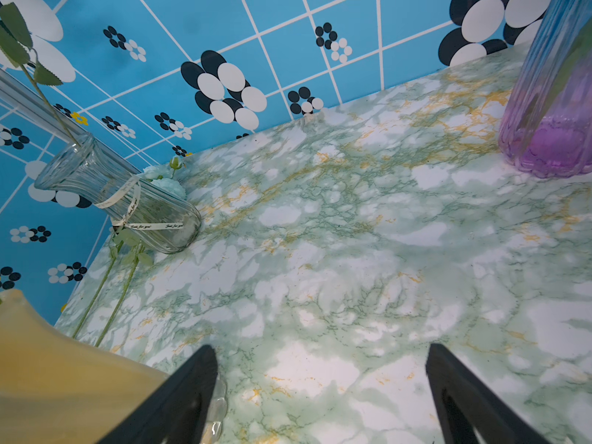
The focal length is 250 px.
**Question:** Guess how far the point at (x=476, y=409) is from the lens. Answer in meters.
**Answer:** 0.064

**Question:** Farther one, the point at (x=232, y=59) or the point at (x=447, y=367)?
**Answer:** point at (x=232, y=59)

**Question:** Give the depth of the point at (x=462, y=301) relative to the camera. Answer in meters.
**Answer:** 0.242

